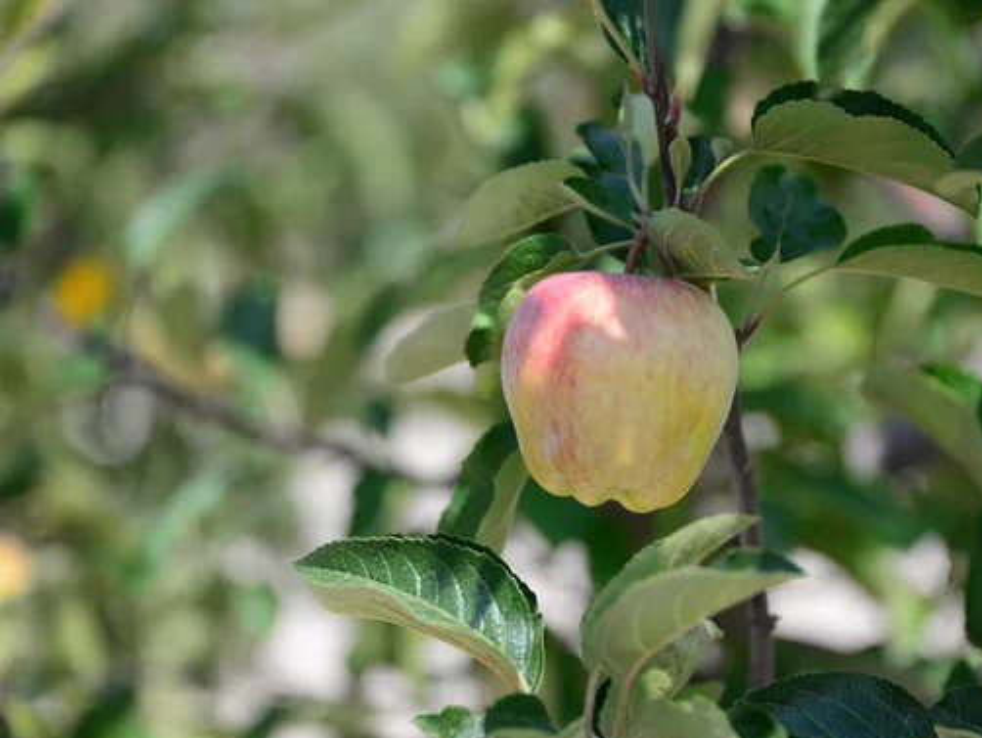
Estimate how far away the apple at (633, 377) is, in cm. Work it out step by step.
Opposite edges: (627, 273), (627, 510)
Real size ≈ 6.9 cm
Size in pixels = 510 − 273 = 237 px
Focal length ≈ 4030 px
Distance from the camera = focal length × real size ÷ size in pixels = 4030 × 6.9 ÷ 237 = 117.3 cm
